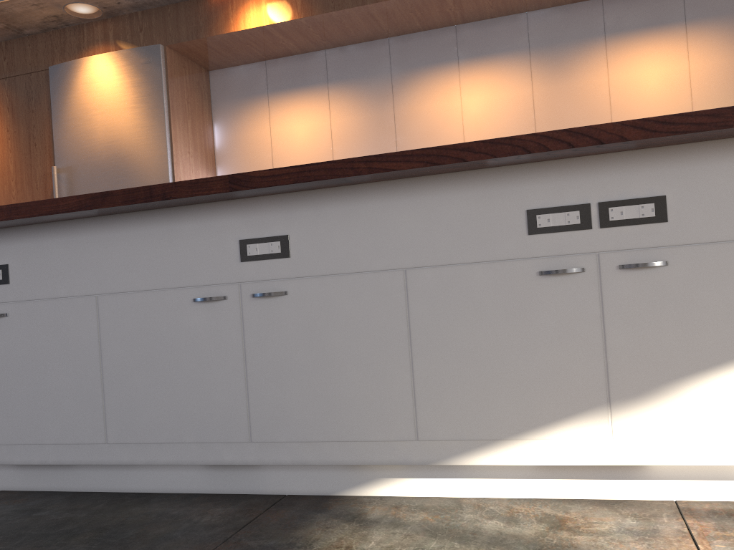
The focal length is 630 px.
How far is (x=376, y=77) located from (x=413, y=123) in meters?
0.44

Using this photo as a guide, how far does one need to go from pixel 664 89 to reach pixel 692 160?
2833mm

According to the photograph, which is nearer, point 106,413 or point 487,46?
point 106,413

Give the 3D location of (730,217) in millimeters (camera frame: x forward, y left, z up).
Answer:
(1557, -826, 176)

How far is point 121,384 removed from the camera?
6.66 ft

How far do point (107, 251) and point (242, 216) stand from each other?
492mm

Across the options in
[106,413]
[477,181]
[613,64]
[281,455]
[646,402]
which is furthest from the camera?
[613,64]

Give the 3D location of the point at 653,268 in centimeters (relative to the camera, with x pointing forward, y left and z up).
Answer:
(161, -66, 5)

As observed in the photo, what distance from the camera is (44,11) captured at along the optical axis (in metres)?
4.37

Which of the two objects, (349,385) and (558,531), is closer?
(558,531)

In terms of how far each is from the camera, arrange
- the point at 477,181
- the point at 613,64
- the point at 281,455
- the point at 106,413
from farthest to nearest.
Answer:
the point at 613,64, the point at 106,413, the point at 281,455, the point at 477,181

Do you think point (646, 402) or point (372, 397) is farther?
point (372, 397)

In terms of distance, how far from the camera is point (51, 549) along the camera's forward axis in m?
1.62

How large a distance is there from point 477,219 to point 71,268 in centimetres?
134

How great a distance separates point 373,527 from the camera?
162cm

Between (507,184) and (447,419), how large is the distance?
0.66m

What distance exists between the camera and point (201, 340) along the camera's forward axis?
1.95 meters

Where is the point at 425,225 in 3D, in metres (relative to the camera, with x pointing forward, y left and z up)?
(1.76, -0.09, 0.17)

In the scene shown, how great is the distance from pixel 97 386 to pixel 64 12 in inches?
138

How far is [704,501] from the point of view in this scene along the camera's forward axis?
1.63 m

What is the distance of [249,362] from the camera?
6.27 feet

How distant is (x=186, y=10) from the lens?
4361mm

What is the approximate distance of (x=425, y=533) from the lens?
1.55 metres
